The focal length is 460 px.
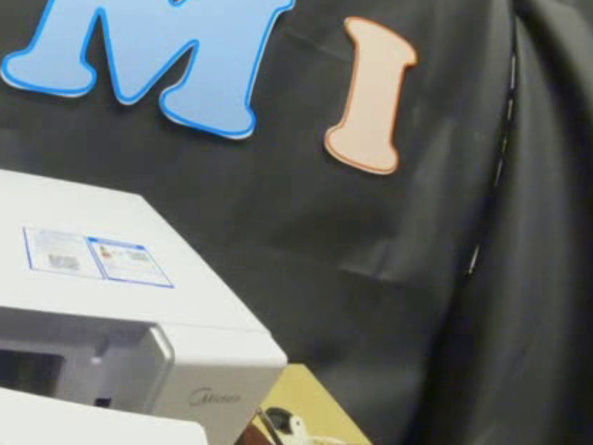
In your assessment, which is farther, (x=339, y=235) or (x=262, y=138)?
(x=339, y=235)

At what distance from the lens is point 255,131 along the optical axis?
65.1 cm

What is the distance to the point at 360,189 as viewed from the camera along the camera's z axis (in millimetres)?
793

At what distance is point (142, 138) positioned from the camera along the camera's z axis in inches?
21.89

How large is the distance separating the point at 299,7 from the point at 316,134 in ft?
0.76

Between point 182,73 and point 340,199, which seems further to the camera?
point 340,199

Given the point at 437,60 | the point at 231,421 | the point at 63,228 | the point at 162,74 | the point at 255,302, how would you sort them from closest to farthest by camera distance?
the point at 231,421 < the point at 63,228 < the point at 162,74 < the point at 255,302 < the point at 437,60

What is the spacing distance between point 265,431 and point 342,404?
534 mm

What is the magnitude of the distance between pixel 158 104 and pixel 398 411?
89.9cm

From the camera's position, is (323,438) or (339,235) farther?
(339,235)

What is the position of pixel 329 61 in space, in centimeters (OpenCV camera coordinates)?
(7.4, -29.0, 70.2)

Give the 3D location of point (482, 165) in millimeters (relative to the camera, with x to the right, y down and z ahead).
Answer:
(426, -150, 947)

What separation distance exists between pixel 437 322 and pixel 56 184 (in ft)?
2.88

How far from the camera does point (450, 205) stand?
3.044ft

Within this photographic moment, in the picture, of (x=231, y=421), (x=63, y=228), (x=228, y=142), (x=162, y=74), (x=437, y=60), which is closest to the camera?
(x=231, y=421)

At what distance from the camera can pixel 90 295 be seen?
21.0 cm

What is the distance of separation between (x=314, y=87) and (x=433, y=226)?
40.3cm

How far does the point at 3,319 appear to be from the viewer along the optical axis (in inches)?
6.62

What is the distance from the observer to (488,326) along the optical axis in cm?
90.5

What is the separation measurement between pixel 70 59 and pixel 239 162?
0.28 m

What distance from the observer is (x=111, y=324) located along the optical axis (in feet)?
0.66

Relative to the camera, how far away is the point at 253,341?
0.799ft

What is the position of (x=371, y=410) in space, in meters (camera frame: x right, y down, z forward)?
(0.202, 0.456, 0.948)
